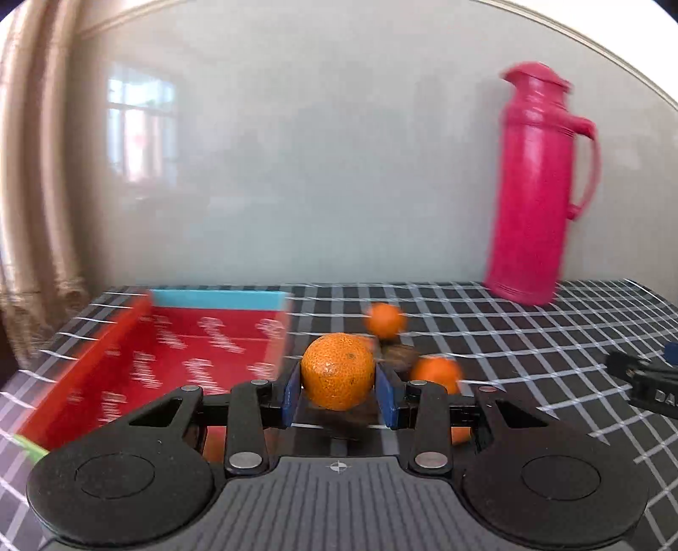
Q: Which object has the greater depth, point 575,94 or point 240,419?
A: point 575,94
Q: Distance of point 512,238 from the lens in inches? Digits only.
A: 16.6
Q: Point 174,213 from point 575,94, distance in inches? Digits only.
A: 31.1
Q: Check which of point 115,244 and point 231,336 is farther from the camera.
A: point 115,244
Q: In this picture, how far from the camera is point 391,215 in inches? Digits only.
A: 19.4
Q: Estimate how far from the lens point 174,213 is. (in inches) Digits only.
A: 18.8
